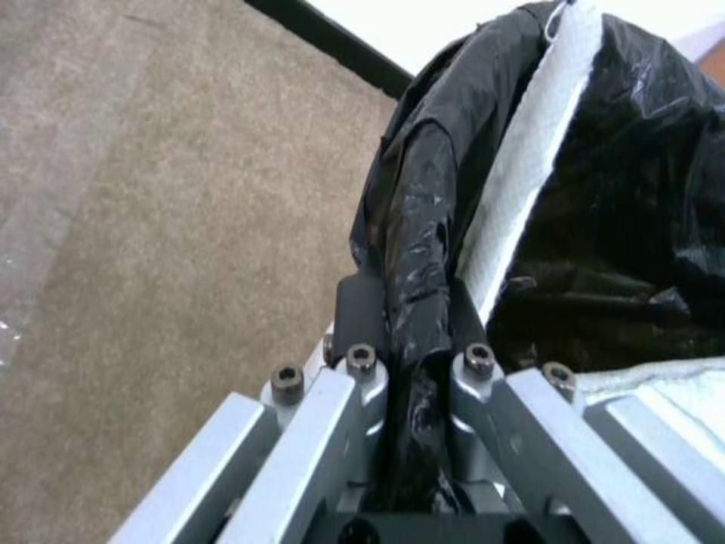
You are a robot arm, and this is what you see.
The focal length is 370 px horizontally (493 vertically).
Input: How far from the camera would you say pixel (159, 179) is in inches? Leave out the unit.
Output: 18.0
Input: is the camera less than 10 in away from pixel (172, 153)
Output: no
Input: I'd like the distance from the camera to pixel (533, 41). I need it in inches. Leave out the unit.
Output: 6.0
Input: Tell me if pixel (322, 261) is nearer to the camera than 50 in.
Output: yes
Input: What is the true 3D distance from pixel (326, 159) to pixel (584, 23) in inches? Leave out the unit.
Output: 19.5
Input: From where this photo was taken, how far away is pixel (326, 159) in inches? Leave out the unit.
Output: 24.1
